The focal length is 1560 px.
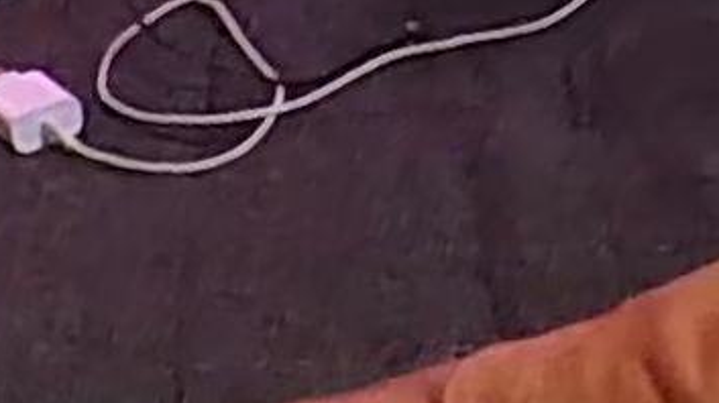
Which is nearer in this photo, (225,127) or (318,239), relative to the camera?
(318,239)

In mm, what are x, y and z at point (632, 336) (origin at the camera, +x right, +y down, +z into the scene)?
(65, 33, 389)

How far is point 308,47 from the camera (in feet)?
3.533

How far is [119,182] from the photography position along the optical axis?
0.822m

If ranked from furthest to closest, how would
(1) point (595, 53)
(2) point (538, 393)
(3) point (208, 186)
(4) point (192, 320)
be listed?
(1) point (595, 53) → (3) point (208, 186) → (4) point (192, 320) → (2) point (538, 393)

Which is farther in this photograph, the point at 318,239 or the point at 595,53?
the point at 595,53

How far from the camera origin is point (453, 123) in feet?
2.880

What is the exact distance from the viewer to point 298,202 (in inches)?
31.63

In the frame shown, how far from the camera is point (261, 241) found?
0.777m

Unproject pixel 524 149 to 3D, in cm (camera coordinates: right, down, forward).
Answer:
(8.9, -2.8, 87.2)

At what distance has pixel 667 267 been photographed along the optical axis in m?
0.799

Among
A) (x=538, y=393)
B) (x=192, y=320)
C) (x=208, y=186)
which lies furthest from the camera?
(x=208, y=186)

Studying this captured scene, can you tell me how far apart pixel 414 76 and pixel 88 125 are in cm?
19.2

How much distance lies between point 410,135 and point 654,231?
14.2cm

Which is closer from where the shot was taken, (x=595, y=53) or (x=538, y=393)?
(x=538, y=393)

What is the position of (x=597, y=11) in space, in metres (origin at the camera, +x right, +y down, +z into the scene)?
(0.147, -0.119, 1.001)

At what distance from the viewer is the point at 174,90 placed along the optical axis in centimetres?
88.8

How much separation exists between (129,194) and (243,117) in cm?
9.1

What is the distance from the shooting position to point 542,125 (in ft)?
2.920

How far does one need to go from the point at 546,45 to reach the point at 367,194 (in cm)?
21.3

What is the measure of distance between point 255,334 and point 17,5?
378 millimetres

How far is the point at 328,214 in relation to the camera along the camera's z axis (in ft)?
2.609

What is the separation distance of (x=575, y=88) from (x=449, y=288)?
0.213 m
